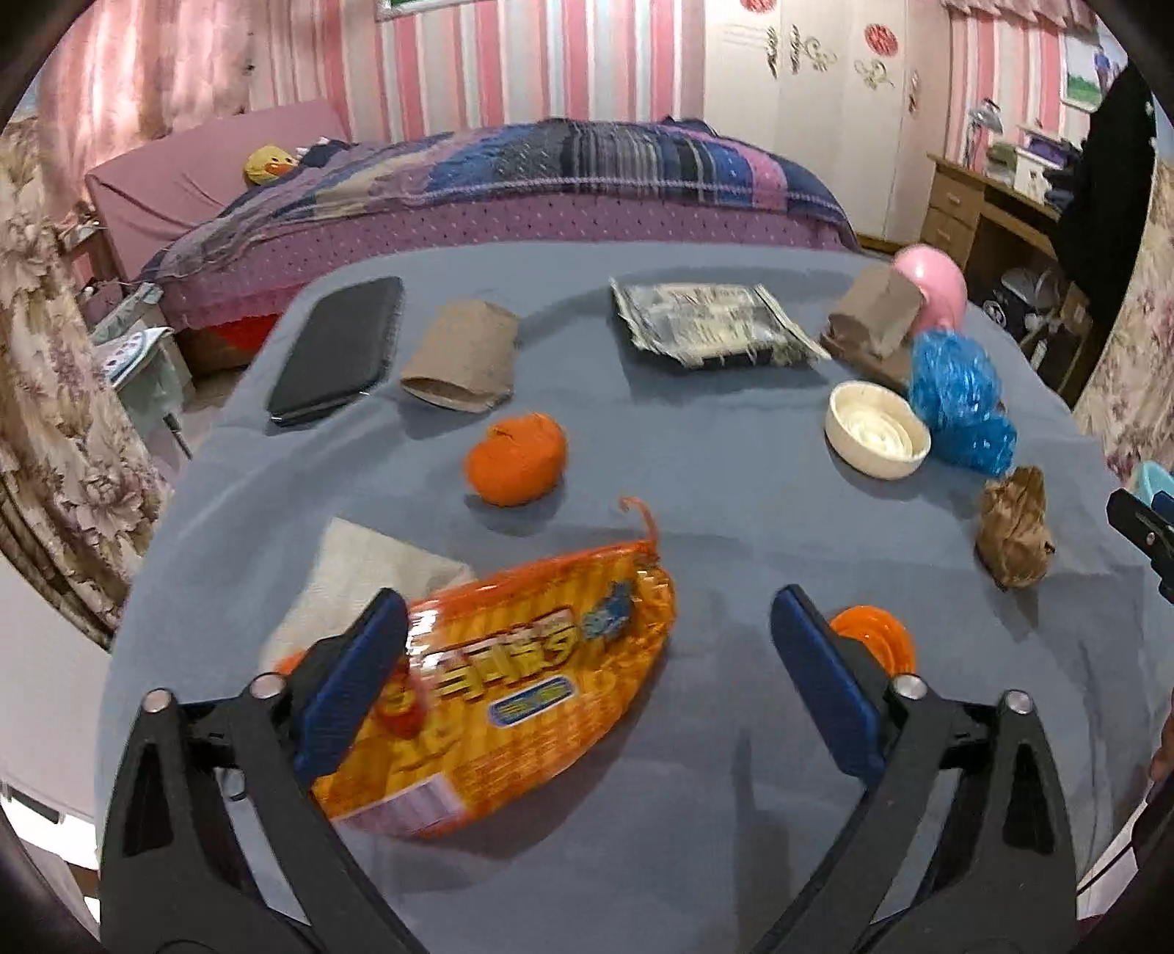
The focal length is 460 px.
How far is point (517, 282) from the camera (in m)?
0.318
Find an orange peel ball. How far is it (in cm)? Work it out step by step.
Position in the image: (516, 459)
Edges: (484, 502), (554, 420)
Size in pixels = sqrt((554 - 484)^2 + (502 - 420)^2) = 108 px
Actual size ≈ 4.5 cm
Depth = focal length * actual size / size in pixels = 460 * 4.5 / 108 = 19.2 cm
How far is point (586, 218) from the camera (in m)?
0.910
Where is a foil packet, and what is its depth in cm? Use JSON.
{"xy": [712, 323], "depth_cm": 25.9}
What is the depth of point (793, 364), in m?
0.256
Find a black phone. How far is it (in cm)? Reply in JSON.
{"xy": [338, 349], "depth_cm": 25.5}
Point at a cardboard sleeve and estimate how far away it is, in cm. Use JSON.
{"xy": [463, 357], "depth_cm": 21.7}
